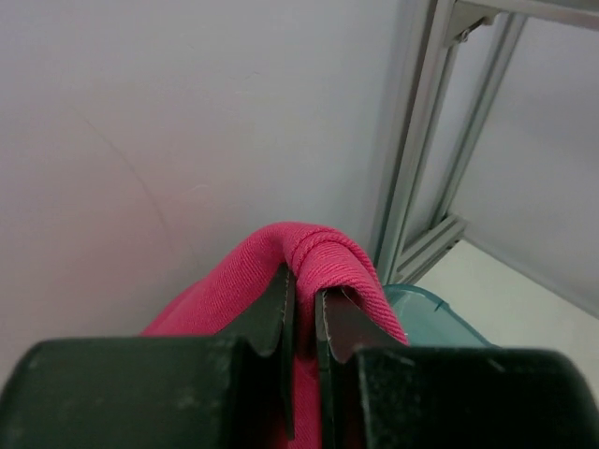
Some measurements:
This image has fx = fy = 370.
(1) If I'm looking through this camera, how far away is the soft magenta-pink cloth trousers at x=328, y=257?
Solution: 0.119 m
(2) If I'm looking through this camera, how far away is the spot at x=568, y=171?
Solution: 0.593 m
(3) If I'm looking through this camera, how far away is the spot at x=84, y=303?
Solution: 0.281 m
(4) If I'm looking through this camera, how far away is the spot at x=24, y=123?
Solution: 0.195 m
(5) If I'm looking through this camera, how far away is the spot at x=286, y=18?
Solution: 0.271 m
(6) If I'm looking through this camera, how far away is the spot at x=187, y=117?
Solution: 0.260 m
